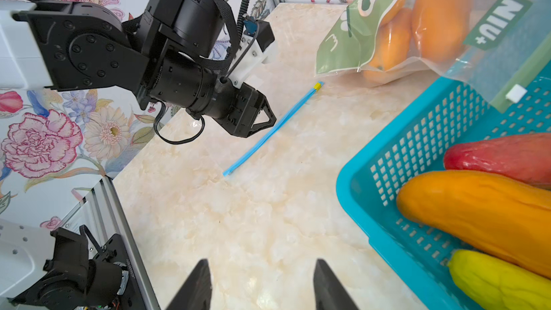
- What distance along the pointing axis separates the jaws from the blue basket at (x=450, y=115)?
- around 19 centimeters
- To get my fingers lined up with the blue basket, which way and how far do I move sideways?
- 21 centimeters right
